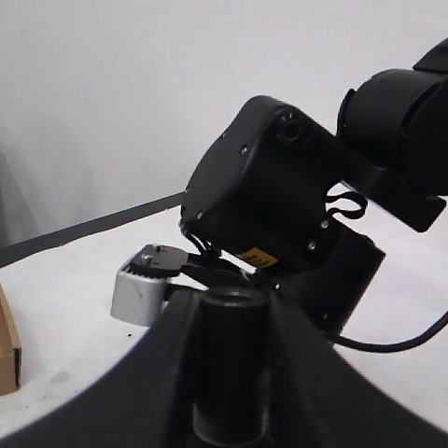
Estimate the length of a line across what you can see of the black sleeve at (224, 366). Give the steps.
Actual size ≈ 1.5 cm
Edges: (199, 365), (265, 368)
Size in the image = √((265 − 199)² + (368 − 365)²) = 66 px
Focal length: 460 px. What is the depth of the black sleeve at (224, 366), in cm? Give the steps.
Distance from the camera = focal length × actual size / size in the image = 460 × 1.5 / 66 = 10.5 cm
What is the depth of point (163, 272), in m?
0.231
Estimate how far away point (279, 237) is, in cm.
23.1
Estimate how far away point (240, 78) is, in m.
0.878
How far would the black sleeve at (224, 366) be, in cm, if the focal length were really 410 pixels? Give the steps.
Distance from the camera = focal length × actual size / size in the image = 410 × 1.5 / 66 = 9.3 cm
